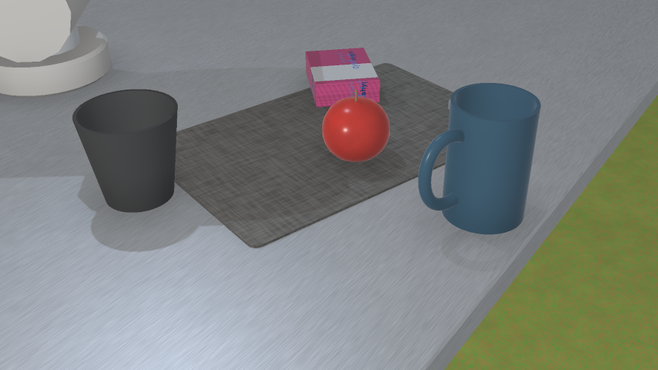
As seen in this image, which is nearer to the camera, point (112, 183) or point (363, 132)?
point (112, 183)

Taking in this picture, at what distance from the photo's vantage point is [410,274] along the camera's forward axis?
54.4cm

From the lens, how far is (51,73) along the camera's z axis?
0.795 meters

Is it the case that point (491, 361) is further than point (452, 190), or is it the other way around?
point (491, 361)

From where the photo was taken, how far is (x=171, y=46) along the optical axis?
0.929 metres

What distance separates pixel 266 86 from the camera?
0.826 meters

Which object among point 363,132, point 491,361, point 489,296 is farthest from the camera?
point 491,361

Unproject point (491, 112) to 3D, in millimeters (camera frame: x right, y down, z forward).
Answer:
(130, -58, 599)

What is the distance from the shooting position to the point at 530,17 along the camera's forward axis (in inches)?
39.43

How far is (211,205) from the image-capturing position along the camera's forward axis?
621 mm

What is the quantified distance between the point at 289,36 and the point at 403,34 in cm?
14.6

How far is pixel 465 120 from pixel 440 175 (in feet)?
0.403

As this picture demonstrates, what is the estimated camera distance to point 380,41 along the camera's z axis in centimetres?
93.6

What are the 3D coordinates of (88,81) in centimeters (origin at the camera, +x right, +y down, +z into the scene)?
(-26.6, -11.5, 82.6)

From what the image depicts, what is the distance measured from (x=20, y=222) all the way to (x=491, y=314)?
1.291m

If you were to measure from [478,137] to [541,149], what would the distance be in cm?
17.9

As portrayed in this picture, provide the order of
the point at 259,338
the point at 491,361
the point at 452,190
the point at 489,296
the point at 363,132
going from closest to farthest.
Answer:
the point at 259,338
the point at 489,296
the point at 452,190
the point at 363,132
the point at 491,361

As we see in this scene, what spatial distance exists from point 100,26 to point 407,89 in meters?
0.443

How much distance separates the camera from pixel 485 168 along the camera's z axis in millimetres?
555

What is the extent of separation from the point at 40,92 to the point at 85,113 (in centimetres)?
22.4

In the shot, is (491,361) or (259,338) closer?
(259,338)

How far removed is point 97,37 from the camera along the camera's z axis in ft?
2.832

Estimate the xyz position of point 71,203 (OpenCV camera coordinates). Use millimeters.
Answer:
(-217, 16, 630)
